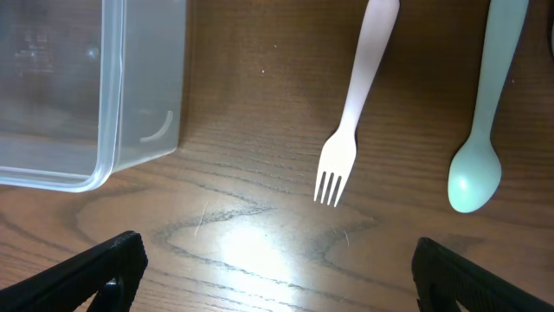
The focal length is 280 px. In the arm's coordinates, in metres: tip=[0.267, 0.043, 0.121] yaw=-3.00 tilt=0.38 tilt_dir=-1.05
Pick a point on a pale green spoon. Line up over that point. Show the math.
Pale green spoon: pixel (480, 156)
Spot straight below the gripper: (299, 185)
Gap right in the image ≈ 0.129 m
Gap up in the image ≈ 0.026 m
Image right, in the arm's axes = (cos(yaw), sin(yaw)) = (cos(-3.00), sin(-3.00)) = (-0.990, -0.141)
Image up, in the arm's axes = (-sin(yaw), cos(yaw)) = (0.141, -0.990)
Move = gap right · image right + gap up · image up = 0.129 · (-0.990, -0.141) + 0.026 · (0.141, -0.990) = (-0.124, -0.044) m
New position = tip + move = (0.267, 0.043) + (-0.124, -0.044) = (0.143, -0.001) m
Length of the move = √((-0.124)² + (-0.044)²) = 0.132 m
Lined up to begin with (within 0.02 m)? 0.132 ≥ 0.02, so no
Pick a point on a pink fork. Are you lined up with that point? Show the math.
Pink fork: pixel (351, 130)
Spot straight below the gripper: (299, 185)
Gap right in the image ≈ 0.040 m
Gap up in the image ≈ 0.044 m
Image right, in the arm's axes = (cos(yaw), sin(yaw)) = (cos(-3.00), sin(-3.00)) = (-0.990, -0.141)
Image up, in the arm's axes = (-sin(yaw), cos(yaw)) = (0.141, -0.990)
Move = gap right · image right + gap up · image up = 0.040 · (-0.990, -0.141) + 0.044 · (0.141, -0.990) = (-0.033, -0.049) m
New position = tip + move = (0.267, 0.043) + (-0.033, -0.049) = (0.234, -0.006) m
Length of the move = √((-0.033)² + (-0.049)²) = 0.059 m
Lined up (within 0.02 m)? 0.059 ≥ 0.02, so no
